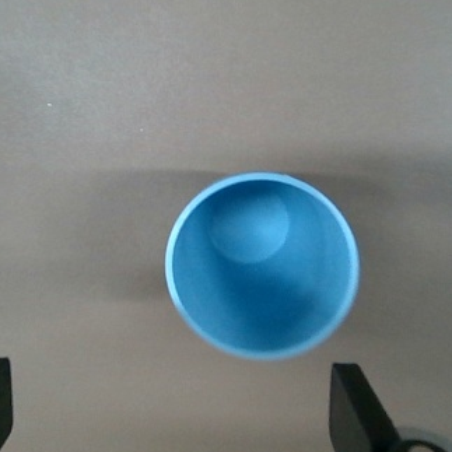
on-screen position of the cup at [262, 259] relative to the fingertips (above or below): above
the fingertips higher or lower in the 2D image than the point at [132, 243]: lower
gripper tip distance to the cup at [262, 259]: 16.9 cm
